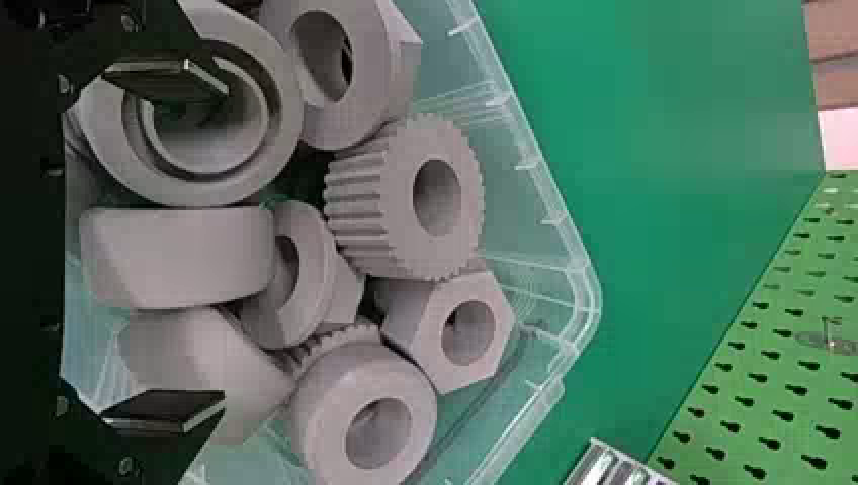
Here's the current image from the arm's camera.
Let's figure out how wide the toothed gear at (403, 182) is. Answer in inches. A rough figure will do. 4
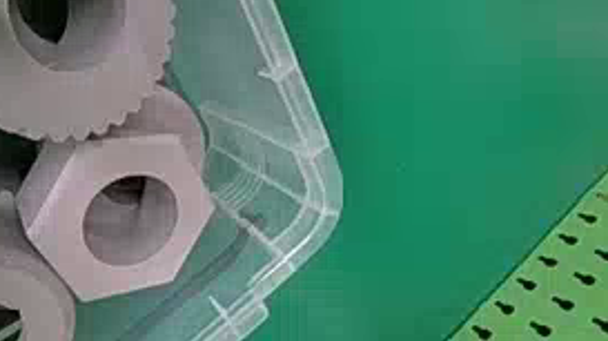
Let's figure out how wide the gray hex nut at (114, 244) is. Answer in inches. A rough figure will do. 4
